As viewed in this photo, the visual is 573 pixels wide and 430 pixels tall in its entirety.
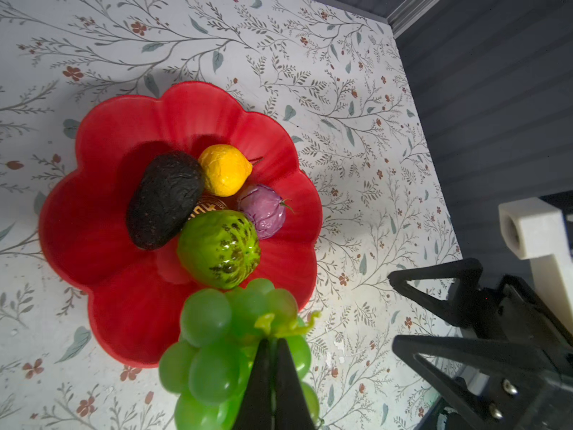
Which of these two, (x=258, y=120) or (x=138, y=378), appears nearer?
(x=138, y=378)

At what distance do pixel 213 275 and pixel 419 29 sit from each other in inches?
29.00

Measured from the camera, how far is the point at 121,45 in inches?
9.84

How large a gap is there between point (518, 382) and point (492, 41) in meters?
0.629

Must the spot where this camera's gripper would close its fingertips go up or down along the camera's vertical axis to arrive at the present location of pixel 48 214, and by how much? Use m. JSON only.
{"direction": "up", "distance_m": 0.051}

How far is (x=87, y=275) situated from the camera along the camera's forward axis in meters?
0.169

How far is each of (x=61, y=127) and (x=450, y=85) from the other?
2.389ft

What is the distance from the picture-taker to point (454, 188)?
0.620 meters

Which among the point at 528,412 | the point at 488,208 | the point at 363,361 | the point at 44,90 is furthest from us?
the point at 488,208

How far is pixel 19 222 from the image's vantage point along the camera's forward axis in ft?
0.600

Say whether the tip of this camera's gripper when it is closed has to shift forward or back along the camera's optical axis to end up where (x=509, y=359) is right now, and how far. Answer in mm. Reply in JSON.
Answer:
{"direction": "forward", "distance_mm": 58}

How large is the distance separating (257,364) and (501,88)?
2.276 feet

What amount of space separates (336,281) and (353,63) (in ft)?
1.279

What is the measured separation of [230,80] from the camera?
318mm

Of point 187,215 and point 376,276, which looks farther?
point 376,276

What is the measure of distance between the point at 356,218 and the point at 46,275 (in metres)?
0.385

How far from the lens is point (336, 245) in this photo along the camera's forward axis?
373 mm

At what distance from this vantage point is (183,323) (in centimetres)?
9.6

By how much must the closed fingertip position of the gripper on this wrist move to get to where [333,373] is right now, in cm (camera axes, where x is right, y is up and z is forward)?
(6.9, -14.8, 23.5)

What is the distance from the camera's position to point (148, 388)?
213mm

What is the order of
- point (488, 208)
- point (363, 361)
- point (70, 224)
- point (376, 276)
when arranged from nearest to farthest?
point (70, 224)
point (363, 361)
point (376, 276)
point (488, 208)

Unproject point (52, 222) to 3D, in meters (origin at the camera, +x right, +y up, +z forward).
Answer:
(-0.165, -0.005, 0.159)

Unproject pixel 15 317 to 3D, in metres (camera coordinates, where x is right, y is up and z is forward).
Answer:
(-0.210, -0.074, 0.173)

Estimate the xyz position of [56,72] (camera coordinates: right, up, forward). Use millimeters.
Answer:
(-216, 125, 213)

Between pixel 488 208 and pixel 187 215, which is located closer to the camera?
pixel 187 215

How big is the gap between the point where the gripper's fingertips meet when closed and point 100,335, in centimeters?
14.6

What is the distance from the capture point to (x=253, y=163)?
0.297 meters
